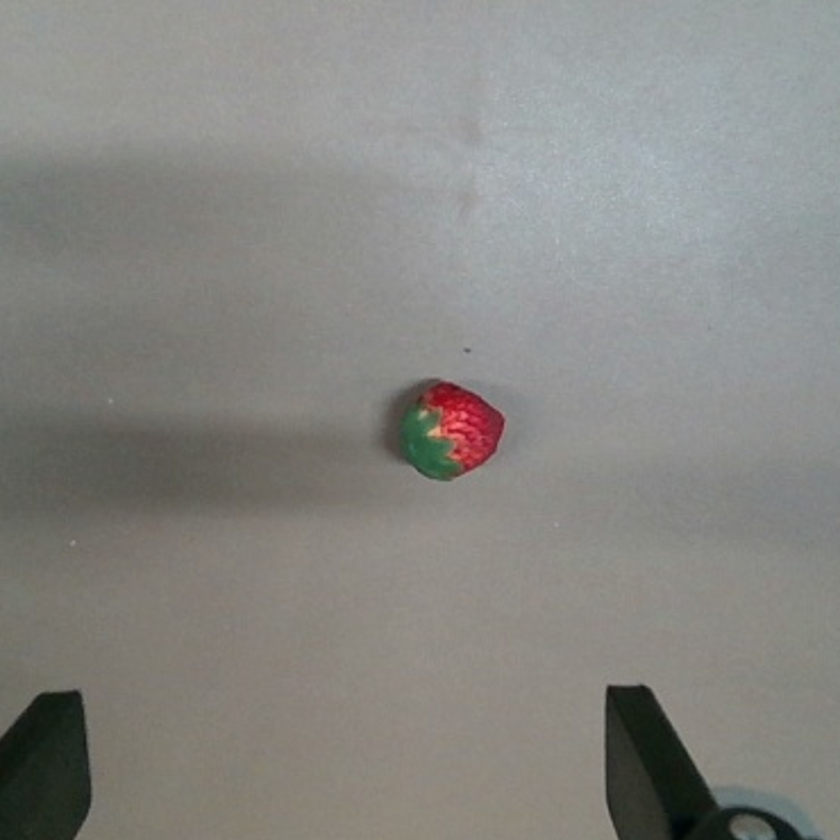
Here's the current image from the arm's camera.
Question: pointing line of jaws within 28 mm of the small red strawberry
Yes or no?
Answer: No

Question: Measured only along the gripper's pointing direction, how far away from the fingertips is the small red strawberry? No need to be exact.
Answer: About 131 mm

